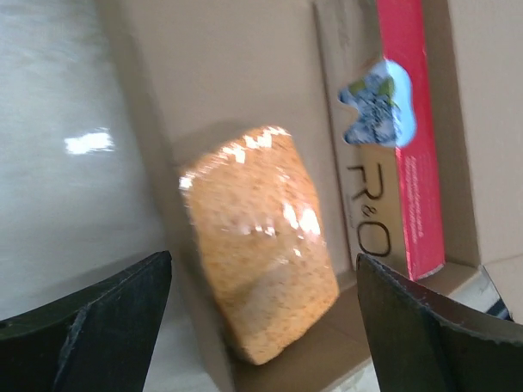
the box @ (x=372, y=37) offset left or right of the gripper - 6cm to the right
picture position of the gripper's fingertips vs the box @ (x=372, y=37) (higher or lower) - lower
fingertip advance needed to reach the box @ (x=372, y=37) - 12cm
